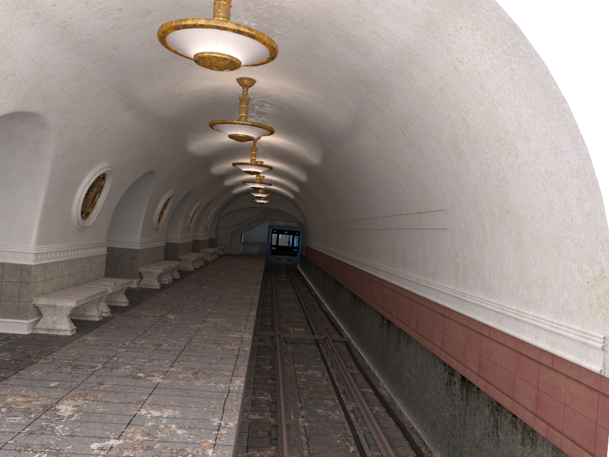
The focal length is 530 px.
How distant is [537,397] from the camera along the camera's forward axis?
4349 millimetres

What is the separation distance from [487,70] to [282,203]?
2826 centimetres

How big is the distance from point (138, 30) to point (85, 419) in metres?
3.97

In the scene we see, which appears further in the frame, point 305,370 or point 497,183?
point 305,370

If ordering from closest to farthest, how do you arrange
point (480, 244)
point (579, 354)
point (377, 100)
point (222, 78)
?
point (579, 354) → point (480, 244) → point (377, 100) → point (222, 78)

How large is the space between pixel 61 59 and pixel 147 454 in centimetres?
402

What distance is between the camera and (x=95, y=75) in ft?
20.6

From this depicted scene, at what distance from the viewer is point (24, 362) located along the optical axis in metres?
6.01

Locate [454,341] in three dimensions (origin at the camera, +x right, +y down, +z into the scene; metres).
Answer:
(1.79, 1.36, 6.33)

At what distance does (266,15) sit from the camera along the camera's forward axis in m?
5.56

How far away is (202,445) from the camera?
418 cm

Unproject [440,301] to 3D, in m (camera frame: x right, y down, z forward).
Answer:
(1.77, 0.95, 6.84)

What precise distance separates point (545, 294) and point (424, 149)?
8.38ft

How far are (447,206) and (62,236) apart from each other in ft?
19.4

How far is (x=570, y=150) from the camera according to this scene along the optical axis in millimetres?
3625

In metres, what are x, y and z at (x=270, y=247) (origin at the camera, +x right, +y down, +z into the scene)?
(-2.27, 1.28, 35.03)

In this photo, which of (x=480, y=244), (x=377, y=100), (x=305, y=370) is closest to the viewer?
(x=480, y=244)

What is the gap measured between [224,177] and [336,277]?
6.14 metres

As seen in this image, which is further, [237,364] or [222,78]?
[222,78]

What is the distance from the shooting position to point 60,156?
23.9 feet

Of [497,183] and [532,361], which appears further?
[497,183]

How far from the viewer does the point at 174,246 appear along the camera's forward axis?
19.4 metres

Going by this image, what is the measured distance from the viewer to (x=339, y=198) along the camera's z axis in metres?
14.5
